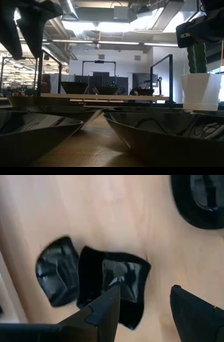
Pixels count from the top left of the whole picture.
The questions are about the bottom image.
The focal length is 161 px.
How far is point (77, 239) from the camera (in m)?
0.221
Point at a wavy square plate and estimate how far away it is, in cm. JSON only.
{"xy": [112, 273], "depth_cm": 20.1}
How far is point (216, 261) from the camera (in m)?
0.167
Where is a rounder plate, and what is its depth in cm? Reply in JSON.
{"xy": [55, 275], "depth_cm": 21.5}
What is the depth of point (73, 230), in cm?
22.2
